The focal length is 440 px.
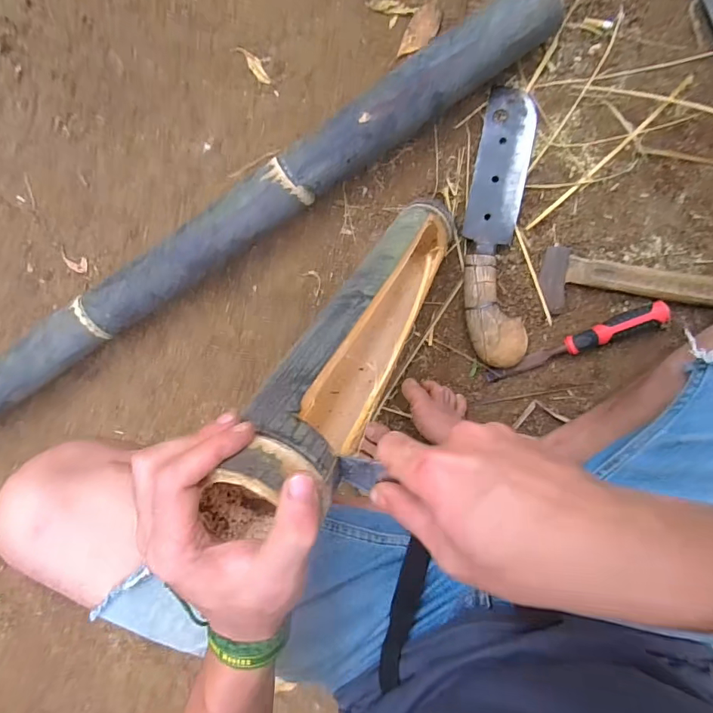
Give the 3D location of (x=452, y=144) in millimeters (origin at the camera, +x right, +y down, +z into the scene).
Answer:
(140, -308, 645)

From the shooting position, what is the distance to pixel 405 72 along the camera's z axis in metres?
0.58

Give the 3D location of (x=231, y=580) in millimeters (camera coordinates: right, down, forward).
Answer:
(-64, 115, 228)

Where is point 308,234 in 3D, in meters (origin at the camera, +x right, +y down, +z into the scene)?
(-0.075, -0.191, 0.695)

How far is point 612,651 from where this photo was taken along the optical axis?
0.31m

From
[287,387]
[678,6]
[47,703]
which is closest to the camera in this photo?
[287,387]

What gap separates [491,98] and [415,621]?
651 millimetres

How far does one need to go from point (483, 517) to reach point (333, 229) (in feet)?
1.84

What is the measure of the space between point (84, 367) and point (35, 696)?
63.7 cm

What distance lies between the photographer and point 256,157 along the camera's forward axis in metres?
0.70

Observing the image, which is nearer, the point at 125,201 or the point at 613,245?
the point at 613,245

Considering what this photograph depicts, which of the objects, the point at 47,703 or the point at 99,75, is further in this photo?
the point at 47,703

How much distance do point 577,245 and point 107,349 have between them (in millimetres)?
760

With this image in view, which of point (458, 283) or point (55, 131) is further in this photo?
point (55, 131)

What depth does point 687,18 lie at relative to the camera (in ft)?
1.87

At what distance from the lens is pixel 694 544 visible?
178 mm

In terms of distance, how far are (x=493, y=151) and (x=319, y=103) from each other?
10.95 inches

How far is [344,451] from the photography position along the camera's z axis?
0.31 meters

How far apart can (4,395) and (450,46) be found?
842mm

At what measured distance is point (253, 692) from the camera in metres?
0.27

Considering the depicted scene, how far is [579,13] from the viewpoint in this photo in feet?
1.97

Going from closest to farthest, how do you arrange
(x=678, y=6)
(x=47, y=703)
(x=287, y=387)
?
(x=287, y=387)
(x=678, y=6)
(x=47, y=703)

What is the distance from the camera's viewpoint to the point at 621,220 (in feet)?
1.93
